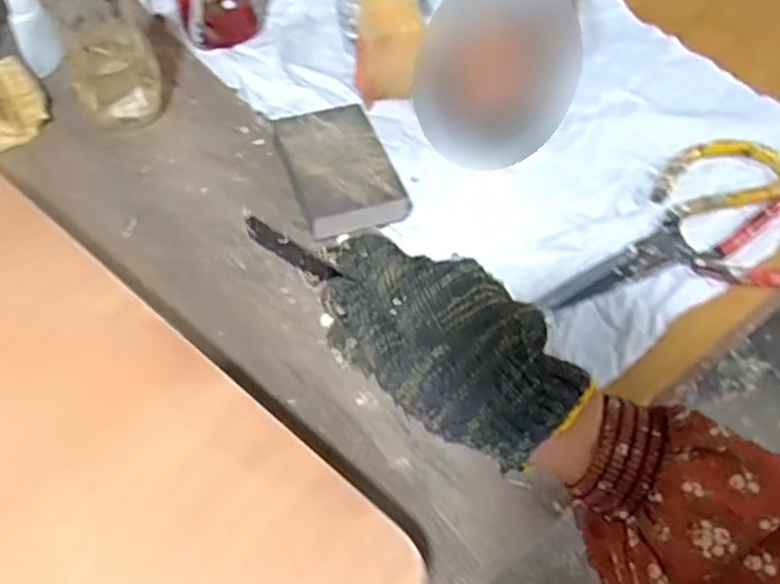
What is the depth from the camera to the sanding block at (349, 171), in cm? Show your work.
Opposite edges: (318, 111), (364, 229)
Physical size parallel to the image plane ~ 9.0 cm
Size in pixels = sqrt((364 - 318)**2 + (229 - 111)**2) = 127 px
Focal length ~ 700 px
Distance = focal length * physical size / size in pixels = 700 * 9.0 / 127 = 49.6 cm
